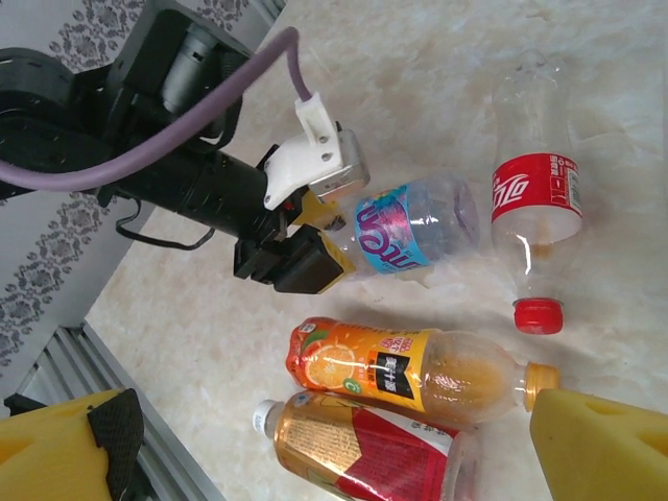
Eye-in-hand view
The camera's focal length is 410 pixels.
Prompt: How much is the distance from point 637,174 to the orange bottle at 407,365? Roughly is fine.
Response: 0.23 meters.

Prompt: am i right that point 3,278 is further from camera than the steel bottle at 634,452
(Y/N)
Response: I don't see a steel bottle.

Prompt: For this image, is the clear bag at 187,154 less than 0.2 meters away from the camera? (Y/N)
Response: I can't spot any clear bag.

